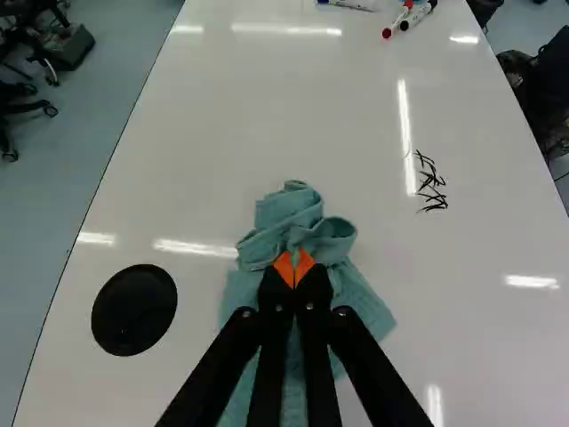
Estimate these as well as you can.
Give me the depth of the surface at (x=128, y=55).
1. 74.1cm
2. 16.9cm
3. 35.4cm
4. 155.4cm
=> 4. 155.4cm
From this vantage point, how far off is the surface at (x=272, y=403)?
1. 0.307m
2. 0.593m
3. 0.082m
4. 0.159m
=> 3. 0.082m
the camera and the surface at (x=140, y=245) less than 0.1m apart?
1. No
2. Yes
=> 1. No
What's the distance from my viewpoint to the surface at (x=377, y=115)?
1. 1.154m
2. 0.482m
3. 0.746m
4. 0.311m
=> 4. 0.311m
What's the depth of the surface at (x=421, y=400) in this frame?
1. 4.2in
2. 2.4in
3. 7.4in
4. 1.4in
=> 3. 7.4in
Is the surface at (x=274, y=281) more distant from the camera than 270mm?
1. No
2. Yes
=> 1. No
